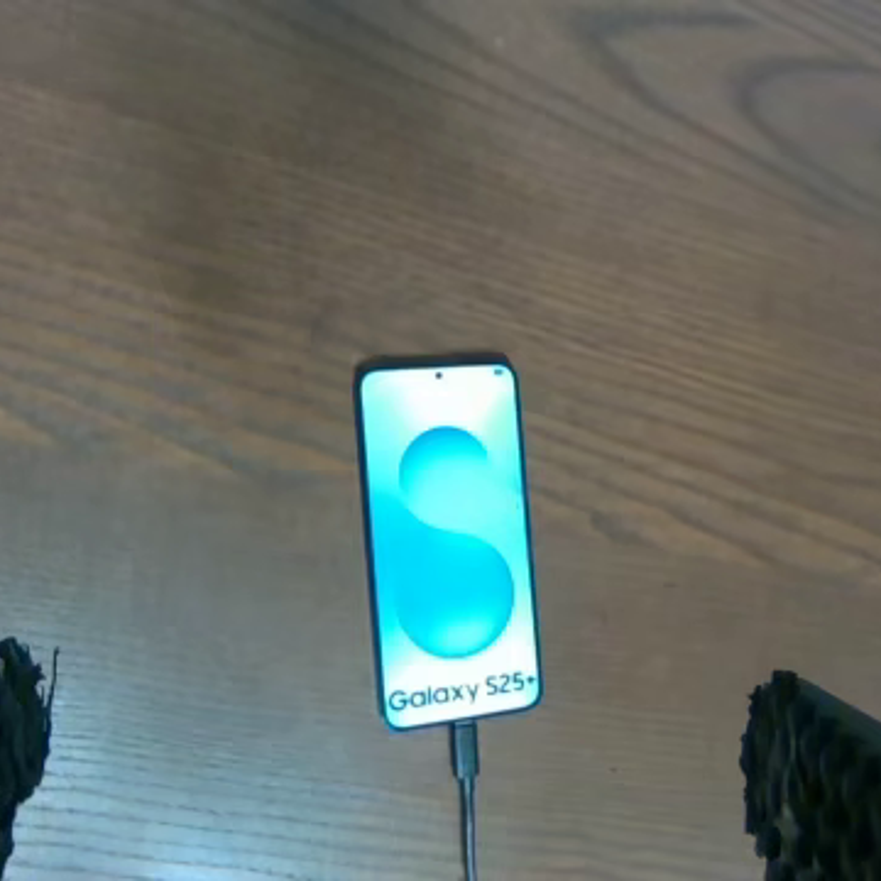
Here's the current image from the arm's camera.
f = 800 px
**Tell me how much farther the gripper must advance to line up with the phone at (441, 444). (Unit: centimeters) No need to be exact. Format: JSON**
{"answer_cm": 25}

**In which lateral direction, left or right, does the phone sit relative to the gripper? Format: JSON**
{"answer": "right"}

